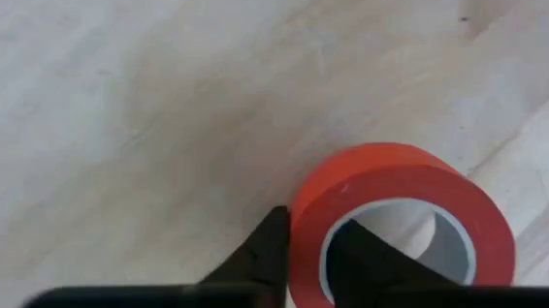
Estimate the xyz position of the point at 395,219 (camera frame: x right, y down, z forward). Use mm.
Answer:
(44, 24, 115)

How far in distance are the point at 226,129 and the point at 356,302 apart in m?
0.058

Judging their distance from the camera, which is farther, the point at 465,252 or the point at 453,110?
the point at 453,110

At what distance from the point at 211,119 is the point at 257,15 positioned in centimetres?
3.3

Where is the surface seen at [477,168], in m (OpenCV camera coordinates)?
(0.079, 0.005, 0.120)

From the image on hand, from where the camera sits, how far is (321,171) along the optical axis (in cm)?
9.7

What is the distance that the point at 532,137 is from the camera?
12.4 centimetres

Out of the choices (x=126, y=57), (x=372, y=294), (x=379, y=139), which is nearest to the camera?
(x=372, y=294)

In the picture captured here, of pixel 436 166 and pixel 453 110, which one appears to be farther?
pixel 453 110

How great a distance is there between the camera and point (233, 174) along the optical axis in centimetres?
9.8

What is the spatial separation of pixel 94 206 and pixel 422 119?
109mm

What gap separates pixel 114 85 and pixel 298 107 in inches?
2.07

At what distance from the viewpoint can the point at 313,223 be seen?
0.086m

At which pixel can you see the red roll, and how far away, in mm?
(398, 229), 116 mm

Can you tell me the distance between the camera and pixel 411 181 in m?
0.084

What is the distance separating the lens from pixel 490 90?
0.114m

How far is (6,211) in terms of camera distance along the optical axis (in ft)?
0.277

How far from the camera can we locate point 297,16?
0.305ft
